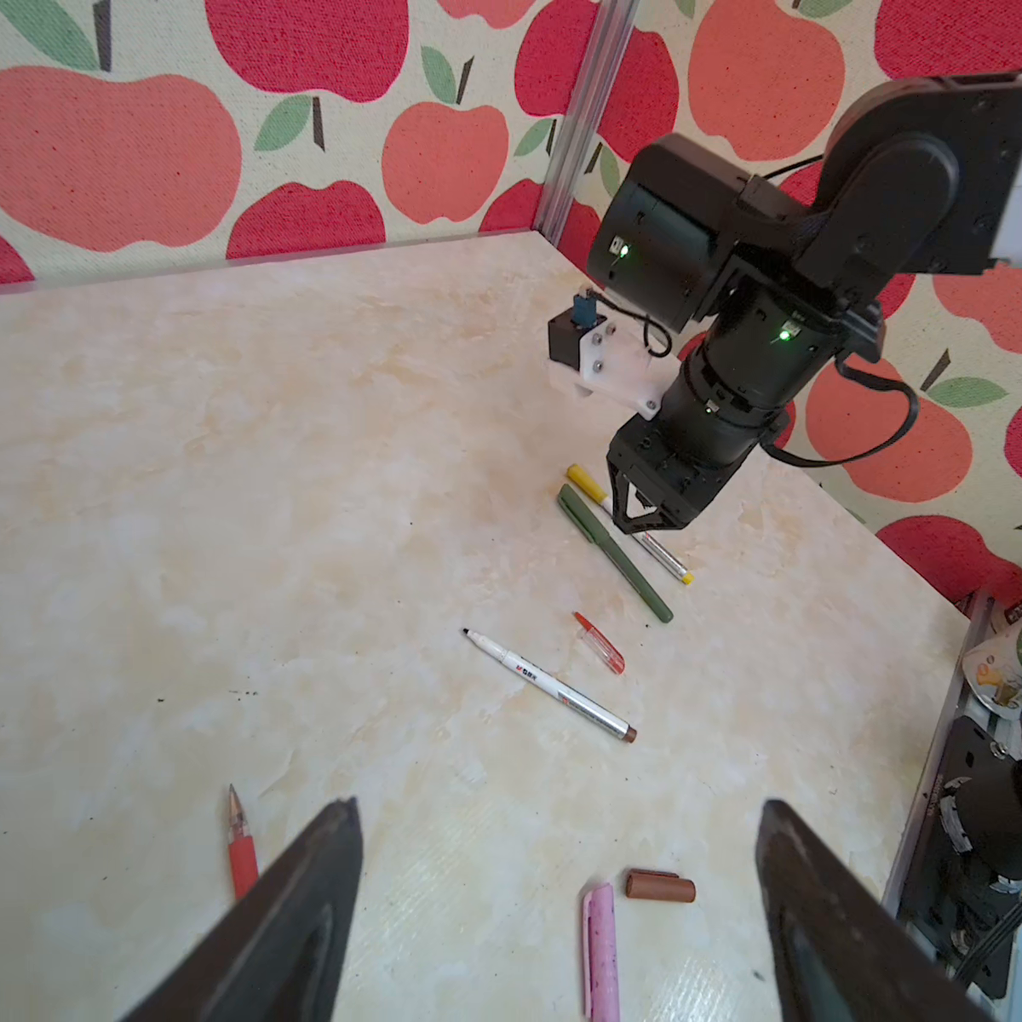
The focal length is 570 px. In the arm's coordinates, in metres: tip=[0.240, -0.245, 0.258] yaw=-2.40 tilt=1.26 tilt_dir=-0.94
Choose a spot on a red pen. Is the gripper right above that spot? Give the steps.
Red pen: pixel (240, 850)
Where the gripper would land: (380, 1003)
Offset right in the image ~ -0.077 m
Offset up in the image ~ 0.051 m
Image right, in the arm's axes = (cos(yaw), sin(yaw)) = (cos(-2.40), sin(-2.40)) = (-0.737, -0.675)
Image up, in the arm's axes = (-sin(yaw), cos(yaw)) = (0.675, -0.737)
Move = offset right * image right + offset up * image up = -0.077 * (-0.737, -0.675) + 0.051 * (0.675, -0.737) = (0.091, 0.014) m
Target = tip + move = (0.240, -0.245) + (0.091, 0.014) = (0.331, -0.231) m
Length of the move = sqrt(0.091**2 + 0.014**2) = 0.092 m
Lined up (within 0.02 m)? 0.092 >= 0.02, so no
